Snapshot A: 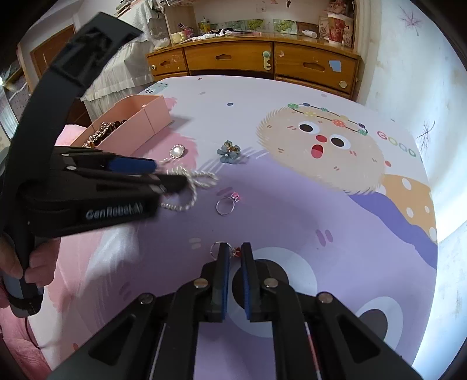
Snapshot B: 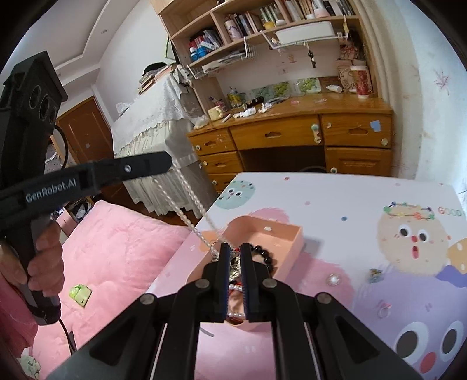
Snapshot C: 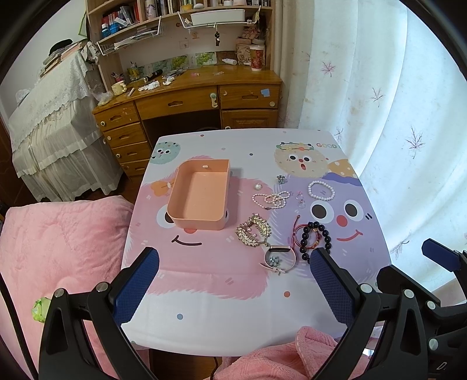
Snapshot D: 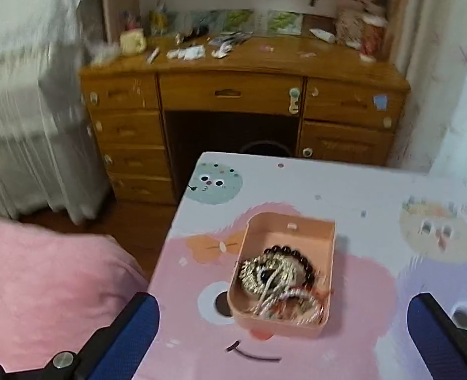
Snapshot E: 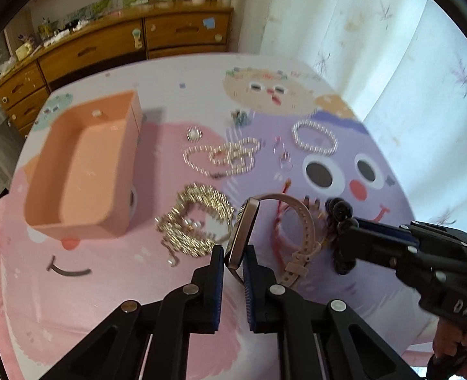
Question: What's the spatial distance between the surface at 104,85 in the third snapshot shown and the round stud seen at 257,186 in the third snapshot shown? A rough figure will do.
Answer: 53 inches

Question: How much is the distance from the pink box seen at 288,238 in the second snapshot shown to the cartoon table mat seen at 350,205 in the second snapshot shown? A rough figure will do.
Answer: 6 inches

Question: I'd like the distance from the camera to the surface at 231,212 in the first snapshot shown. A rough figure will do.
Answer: 6 inches

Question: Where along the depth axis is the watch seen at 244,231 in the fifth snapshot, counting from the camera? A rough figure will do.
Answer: 4 inches

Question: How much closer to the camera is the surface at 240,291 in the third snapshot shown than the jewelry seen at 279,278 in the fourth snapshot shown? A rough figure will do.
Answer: 3 inches

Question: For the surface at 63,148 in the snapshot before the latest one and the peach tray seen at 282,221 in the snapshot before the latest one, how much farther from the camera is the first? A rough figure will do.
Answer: 27 inches

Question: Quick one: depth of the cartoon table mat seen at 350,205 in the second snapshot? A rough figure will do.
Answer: 12 inches

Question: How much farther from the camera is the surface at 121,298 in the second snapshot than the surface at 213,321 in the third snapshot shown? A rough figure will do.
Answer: 8 inches

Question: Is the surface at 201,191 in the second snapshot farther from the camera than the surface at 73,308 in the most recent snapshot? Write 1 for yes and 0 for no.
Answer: 1

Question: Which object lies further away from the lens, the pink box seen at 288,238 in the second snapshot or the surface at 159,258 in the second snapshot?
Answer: The surface at 159,258 in the second snapshot

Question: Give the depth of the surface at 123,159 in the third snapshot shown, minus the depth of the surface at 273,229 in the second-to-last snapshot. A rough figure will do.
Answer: 27 inches

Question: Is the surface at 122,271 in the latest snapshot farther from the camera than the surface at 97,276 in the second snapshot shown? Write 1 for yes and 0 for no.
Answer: 0

